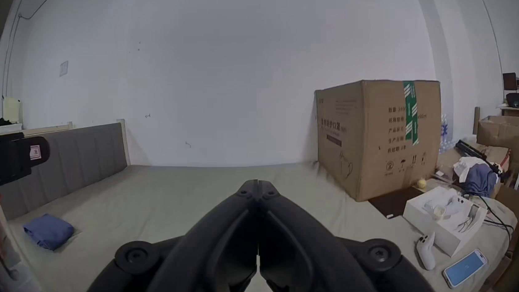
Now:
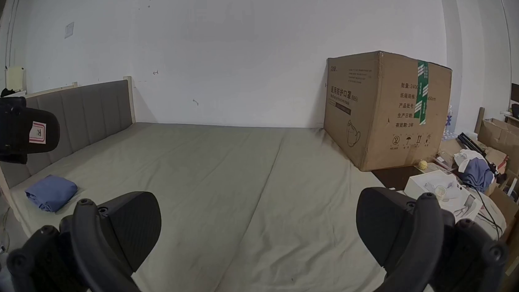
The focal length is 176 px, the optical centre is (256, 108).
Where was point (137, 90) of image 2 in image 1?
[130, 132]
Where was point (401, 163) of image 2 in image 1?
[398, 186]
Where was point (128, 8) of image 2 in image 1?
[119, 51]
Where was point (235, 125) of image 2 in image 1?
[229, 166]
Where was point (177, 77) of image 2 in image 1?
[168, 120]
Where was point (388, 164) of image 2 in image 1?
[386, 190]
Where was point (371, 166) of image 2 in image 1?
[368, 195]
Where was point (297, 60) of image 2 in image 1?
[284, 96]
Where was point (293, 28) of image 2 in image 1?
[278, 65]
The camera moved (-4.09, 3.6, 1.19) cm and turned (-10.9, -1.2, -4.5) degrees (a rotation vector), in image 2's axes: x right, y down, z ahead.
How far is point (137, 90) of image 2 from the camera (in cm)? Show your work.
Match in image 1: (130, 132)
Lens distortion: too large to triangulate
Estimated depth ≈ 122.3 cm
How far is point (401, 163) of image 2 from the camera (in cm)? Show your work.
Match in image 1: (398, 186)
Lens distortion: too large to triangulate
Estimated depth ≈ 61.1 cm
